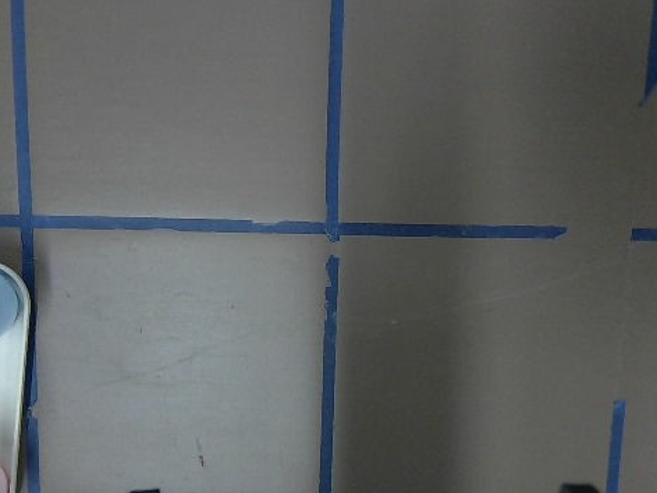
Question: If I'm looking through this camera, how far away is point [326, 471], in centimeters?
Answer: 53.0 cm.

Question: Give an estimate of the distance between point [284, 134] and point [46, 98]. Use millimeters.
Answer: 183 mm.

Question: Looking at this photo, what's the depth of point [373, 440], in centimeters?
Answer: 52.9 cm.

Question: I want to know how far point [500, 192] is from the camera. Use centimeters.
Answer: 51.3 cm.

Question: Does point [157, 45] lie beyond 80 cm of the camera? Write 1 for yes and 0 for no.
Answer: 0

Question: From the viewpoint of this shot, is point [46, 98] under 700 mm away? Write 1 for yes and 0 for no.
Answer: 1

